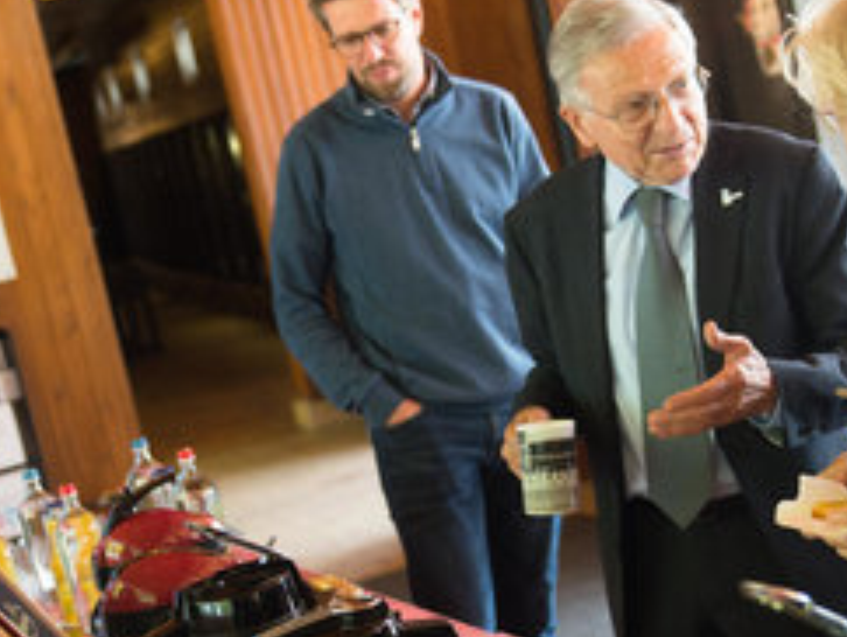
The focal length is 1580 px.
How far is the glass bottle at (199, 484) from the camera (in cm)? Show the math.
Opposite edges: (191, 447), (200, 515)
Real span ≈ 12.8 cm
Span in the image = √((200 − 191)² + (515 − 447)²) = 69 px
Distance from the camera = focal length × real span ÷ span in the image = 1580 × 12.8 ÷ 69 = 293.1 cm
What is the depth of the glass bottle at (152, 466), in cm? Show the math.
Opposite edges: (144, 436), (144, 507)
Real span ≈ 12.3 cm
Span in the image = 507 − 436 = 71 px
Distance from the camera = focal length × real span ÷ span in the image = 1580 × 12.3 ÷ 71 = 273.7 cm
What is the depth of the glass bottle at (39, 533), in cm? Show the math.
Opposite edges: (34, 467), (39, 596)
Real span ≈ 25.1 cm
Span in the image = √((39 − 34)² + (596 − 467)²) = 129 px
Distance from the camera = focal length × real span ÷ span in the image = 1580 × 25.1 ÷ 129 = 307.4 cm
